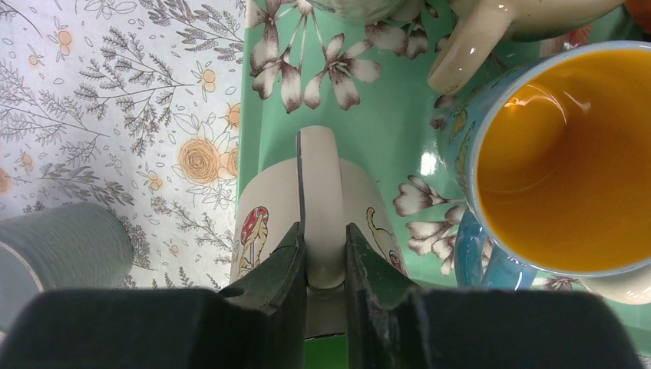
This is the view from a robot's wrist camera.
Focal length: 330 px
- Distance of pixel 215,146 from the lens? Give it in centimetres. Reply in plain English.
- Along the camera's viewing axis, pixel 215,146 is 28.0 centimetres out.
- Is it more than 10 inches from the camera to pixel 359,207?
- no
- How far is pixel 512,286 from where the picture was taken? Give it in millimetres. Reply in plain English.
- Along the camera's viewing axis, pixel 512,286 is 148 millimetres out.
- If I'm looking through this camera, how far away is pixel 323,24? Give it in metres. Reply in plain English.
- From the lens, pixel 323,24 is about 0.234 metres away.
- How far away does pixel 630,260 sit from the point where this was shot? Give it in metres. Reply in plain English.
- In camera coordinates, pixel 630,260 has a depth of 0.124 metres.
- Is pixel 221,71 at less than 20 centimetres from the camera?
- no
